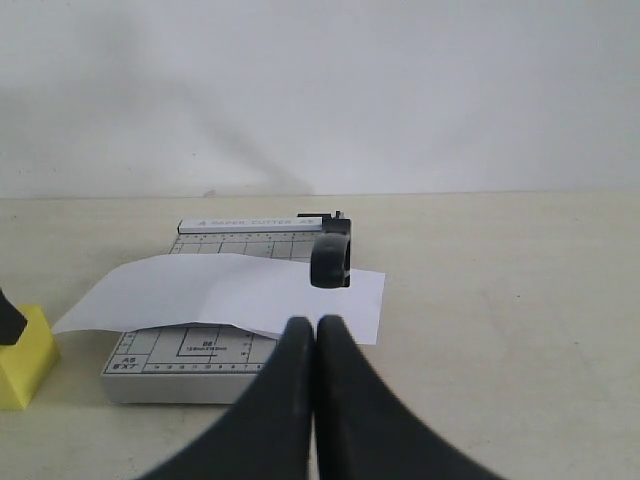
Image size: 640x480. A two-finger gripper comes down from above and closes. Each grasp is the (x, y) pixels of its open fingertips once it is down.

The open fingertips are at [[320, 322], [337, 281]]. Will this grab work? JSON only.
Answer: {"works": false, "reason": "finger_hits_object"}

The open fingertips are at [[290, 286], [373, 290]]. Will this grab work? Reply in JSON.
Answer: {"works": true}

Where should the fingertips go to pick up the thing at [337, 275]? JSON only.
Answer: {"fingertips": [[294, 288], [366, 289]]}

